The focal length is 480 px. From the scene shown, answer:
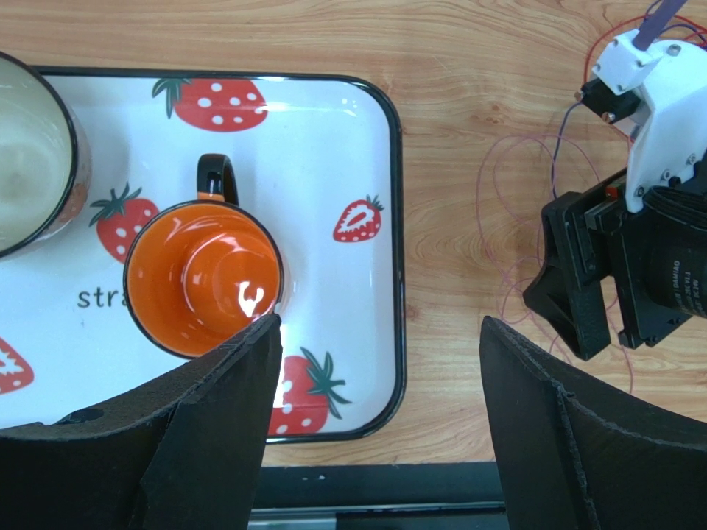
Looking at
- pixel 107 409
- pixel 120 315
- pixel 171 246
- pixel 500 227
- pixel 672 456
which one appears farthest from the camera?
pixel 500 227

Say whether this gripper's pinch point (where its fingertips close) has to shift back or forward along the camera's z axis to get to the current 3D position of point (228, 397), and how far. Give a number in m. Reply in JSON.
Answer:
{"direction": "back", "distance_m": 0.050}

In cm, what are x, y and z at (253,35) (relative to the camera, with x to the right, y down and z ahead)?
(-7.6, -17.6, 37.1)

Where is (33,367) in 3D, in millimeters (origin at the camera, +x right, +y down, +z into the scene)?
(-223, 72, 345)

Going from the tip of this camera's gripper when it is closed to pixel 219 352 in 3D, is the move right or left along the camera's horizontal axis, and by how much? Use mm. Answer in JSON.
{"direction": "left", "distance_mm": 39}

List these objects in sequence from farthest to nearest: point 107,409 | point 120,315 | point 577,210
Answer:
1. point 120,315
2. point 577,210
3. point 107,409

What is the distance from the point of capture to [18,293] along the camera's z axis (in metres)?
0.35

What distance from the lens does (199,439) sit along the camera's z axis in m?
0.08

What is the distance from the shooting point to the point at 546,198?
1.237 ft

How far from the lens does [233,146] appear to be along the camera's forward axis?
36.2cm

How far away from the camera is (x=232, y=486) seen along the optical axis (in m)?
0.10

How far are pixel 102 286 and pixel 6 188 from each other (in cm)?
8.8

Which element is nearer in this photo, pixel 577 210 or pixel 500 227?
pixel 577 210

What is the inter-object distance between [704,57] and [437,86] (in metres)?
0.20

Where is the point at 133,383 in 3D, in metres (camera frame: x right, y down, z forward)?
(-0.155, 0.085, 0.347)

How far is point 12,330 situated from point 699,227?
42.3 centimetres

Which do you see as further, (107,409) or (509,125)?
(509,125)

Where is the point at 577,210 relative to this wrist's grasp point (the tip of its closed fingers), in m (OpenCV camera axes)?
(0.103, -0.048, 0.082)

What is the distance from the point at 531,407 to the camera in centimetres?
9.5

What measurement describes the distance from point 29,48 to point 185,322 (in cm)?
23.6

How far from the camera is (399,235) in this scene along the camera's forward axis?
1.161ft

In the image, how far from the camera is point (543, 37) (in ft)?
1.26

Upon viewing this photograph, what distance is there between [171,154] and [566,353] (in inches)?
13.36

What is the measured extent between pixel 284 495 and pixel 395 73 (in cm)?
33.4

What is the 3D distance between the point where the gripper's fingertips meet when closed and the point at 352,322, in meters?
0.21

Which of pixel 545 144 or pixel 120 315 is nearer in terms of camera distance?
pixel 120 315

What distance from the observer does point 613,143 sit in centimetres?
38.3
